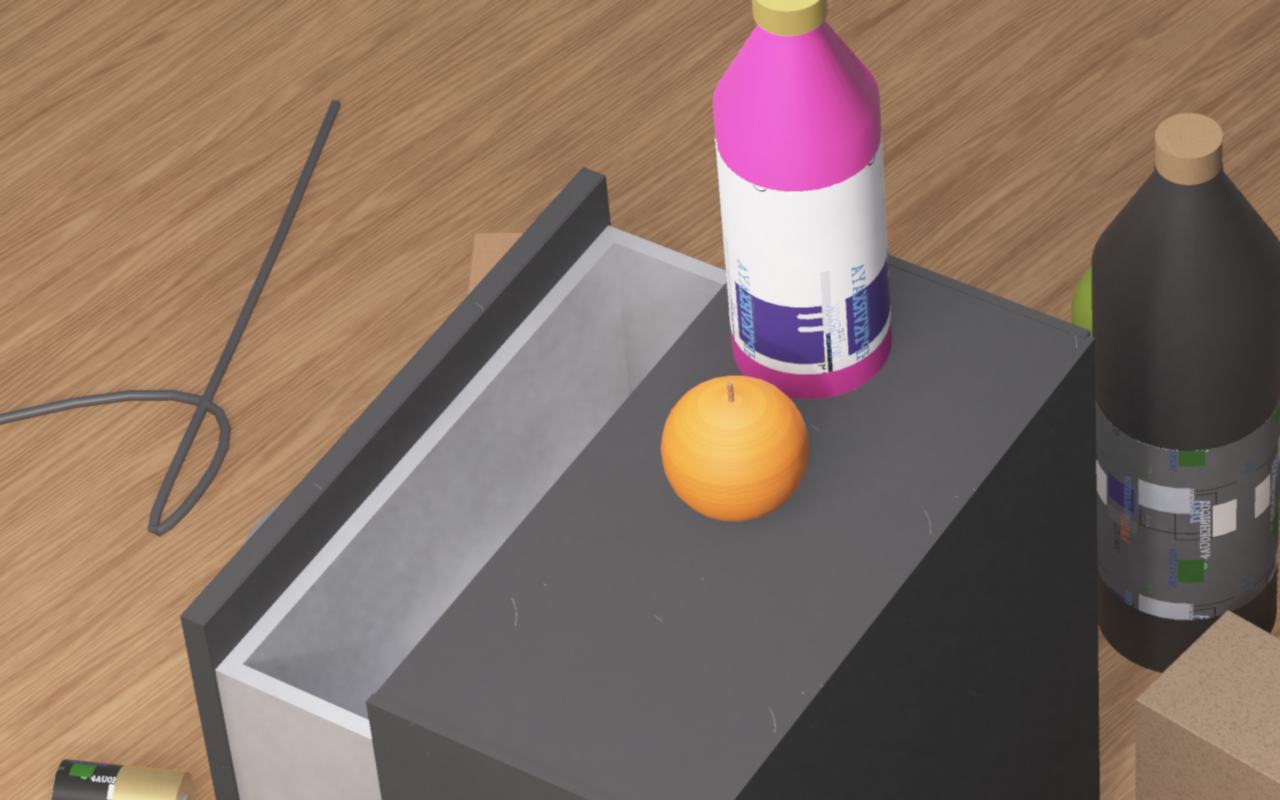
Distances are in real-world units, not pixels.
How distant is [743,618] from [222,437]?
2.021ft

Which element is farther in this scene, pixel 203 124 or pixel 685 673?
pixel 203 124

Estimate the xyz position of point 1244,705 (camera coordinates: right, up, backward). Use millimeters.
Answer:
(277, -140, -2403)

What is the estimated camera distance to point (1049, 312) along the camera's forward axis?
2700 mm

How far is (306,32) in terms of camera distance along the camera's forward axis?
289.6 centimetres

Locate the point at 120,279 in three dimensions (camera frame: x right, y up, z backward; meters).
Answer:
(-0.274, 0.064, -2.767)

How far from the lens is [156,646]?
2579mm

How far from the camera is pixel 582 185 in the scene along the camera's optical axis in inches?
91.03

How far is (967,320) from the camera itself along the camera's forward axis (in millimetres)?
2225

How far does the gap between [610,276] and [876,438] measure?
8.10 inches

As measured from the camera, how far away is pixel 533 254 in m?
2.284

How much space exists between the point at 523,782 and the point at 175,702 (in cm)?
51.5

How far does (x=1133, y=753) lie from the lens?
8.158ft

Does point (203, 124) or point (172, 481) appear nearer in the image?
point (172, 481)

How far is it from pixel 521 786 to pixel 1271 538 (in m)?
0.545

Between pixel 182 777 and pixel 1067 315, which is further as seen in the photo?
pixel 1067 315

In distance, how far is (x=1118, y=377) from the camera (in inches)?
94.37
